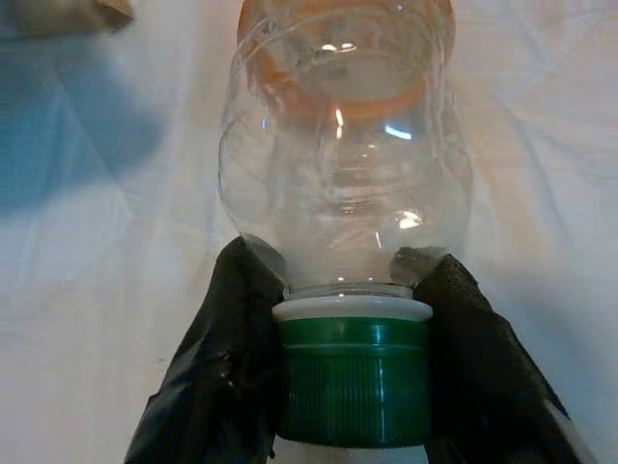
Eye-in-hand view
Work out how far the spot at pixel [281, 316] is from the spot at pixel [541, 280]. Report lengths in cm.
7.8
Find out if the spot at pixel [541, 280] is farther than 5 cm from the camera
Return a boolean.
True
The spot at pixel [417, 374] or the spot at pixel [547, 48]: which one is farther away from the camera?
spot at pixel [547, 48]
